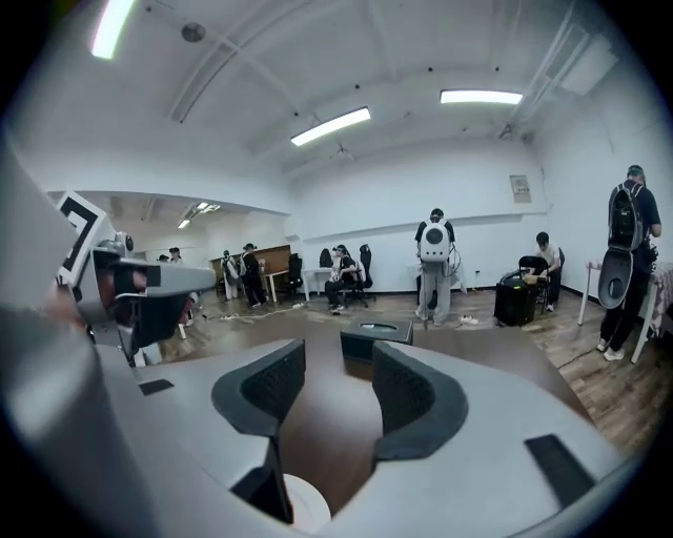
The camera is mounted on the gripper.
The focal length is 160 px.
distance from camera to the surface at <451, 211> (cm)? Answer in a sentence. The surface at <451, 211> lies at roughly 283.0 centimeters from the camera.
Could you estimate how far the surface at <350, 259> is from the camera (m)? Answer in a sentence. The z-distance from the camera to the surface at <350, 259> is 3.133 meters.
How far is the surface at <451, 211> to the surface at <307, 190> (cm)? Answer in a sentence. In the real scene, the surface at <451, 211> and the surface at <307, 190> are separated by 358.8 centimeters, point to point.
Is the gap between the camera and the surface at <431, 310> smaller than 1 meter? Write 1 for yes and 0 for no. 0
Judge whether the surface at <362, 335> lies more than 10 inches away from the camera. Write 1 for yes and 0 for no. 1
